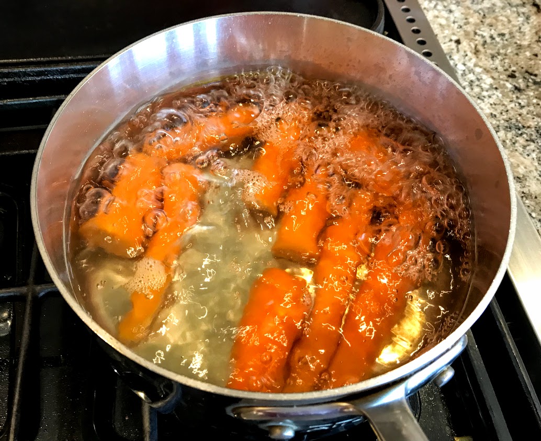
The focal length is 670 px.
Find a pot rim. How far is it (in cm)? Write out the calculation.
Location: (251, 395)
Endpoints: (33, 225), (497, 284)
Size in the image = √((497 − 33)² + (284 − 225)²) = 468 px
Real size ≈ 18.0 cm
Distance = focal length × real size ÷ size in the image = 670 × 18.0 ÷ 468 = 25.8 cm
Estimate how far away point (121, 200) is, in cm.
35.1
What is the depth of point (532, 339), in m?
0.346
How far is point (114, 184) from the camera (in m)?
0.359
